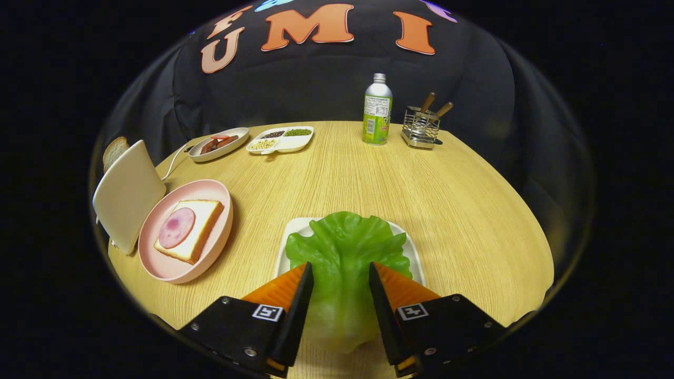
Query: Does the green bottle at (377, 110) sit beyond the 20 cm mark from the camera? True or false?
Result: True
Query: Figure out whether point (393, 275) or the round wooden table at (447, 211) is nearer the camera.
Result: I'd say point (393, 275).
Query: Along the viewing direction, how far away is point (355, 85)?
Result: 51.7 cm.
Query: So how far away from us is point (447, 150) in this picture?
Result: 38.8 cm.
